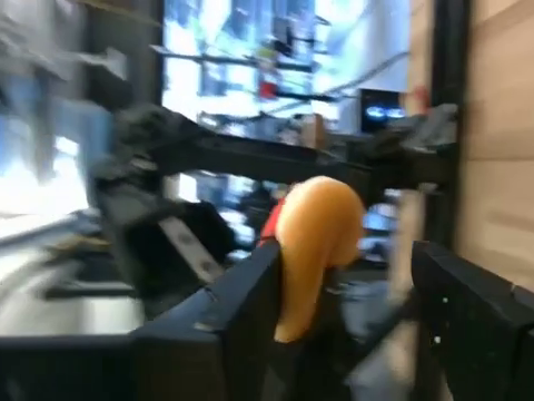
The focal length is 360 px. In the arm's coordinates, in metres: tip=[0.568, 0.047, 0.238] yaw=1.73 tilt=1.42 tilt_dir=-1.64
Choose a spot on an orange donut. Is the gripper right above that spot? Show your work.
Orange donut: pixel (314, 241)
Going straight down, the gripper lands at: (355, 259)
Gap right in the picture ≈ 0.002 m
Gap up in the picture ≈ 0.007 m
Picture right, in the arm's axes = (cos(yaw), sin(yaw)) = (cos(1.73), sin(1.73)) = (-0.159, 0.987)
Picture up, in the arm's axes = (-sin(yaw), cos(yaw)) = (-0.987, -0.159)
Move = gap right × picture right + gap up × picture up = 0.002 × (-0.159, 0.987) + 0.007 × (-0.987, -0.159) = (-0.007, 0.001) m
Goal = tip + move = (0.568, 0.047) + (-0.007, 0.001) = (0.561, 0.048) m
Length of the move = √((-0.007)² + 0.001²) = 0.007 m
Lined up (within 0.02 m)? 0.007 < 0.02, so yes
